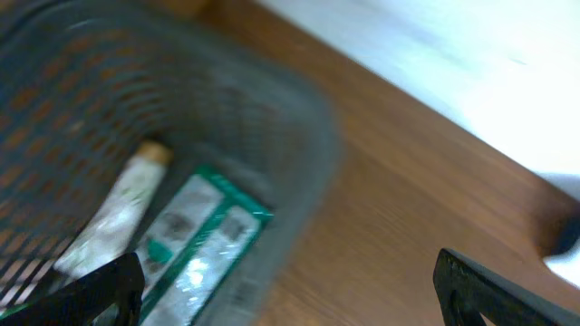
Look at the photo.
To face the basket at column 120, row 76 head-on, the hand should translate nineteen centimetres to the left and one centimetre up.
Laterally, the barcode at column 232, row 227 lies away from the gripper tips by nine centimetres to the left.
Right now, the green packet at column 204, row 230 is thirty-seven centimetres from the gripper tips.
Moving straight along its axis, the tool tip reaches the level of the basket at column 120, row 76 after twenty-seven centimetres.
Along where the gripper points, the separation between its tips and the barcode at column 232, row 227 is twenty-eight centimetres.
